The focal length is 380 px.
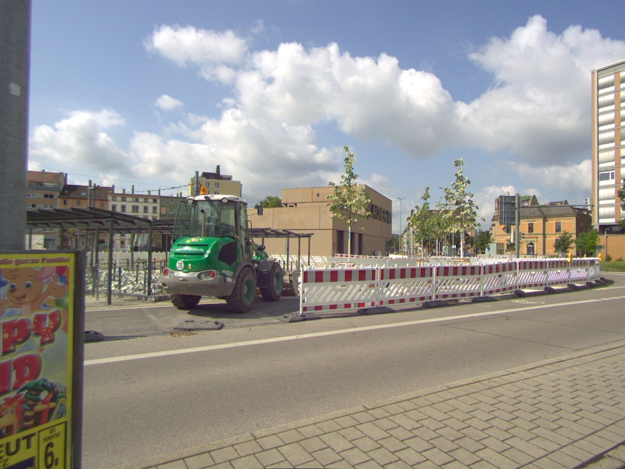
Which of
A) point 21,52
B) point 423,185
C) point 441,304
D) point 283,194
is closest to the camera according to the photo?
point 21,52

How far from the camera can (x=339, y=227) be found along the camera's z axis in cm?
3167

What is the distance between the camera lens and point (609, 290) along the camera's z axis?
1408 centimetres

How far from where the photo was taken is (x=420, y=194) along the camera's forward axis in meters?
25.8

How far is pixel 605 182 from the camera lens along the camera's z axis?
78.9 metres

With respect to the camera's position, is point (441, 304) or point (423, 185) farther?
point (423, 185)

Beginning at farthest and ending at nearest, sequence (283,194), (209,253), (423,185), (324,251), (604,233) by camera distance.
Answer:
(604,233) → (283,194) → (324,251) → (423,185) → (209,253)

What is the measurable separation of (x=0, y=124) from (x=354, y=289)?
12248 mm

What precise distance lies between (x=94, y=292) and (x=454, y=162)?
16999 mm

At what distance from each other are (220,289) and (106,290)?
4.80 meters

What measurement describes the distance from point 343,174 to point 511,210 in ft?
72.0

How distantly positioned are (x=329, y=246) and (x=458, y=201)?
11164 millimetres

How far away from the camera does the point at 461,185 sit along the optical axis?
1938 cm

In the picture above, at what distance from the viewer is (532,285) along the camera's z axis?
1431 centimetres

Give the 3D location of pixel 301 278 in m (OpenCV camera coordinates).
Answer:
(-0.25, 0.93, 8.48)

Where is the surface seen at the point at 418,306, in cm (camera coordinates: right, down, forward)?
(272, 179, 998)

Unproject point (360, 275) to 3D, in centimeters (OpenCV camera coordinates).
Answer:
(114, 95, 928)

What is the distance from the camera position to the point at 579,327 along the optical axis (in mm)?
7213

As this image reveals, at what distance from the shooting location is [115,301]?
432 inches

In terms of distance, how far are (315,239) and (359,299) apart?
65.7ft

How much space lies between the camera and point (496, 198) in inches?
1290

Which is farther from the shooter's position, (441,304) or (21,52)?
(441,304)

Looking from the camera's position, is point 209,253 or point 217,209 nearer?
point 209,253
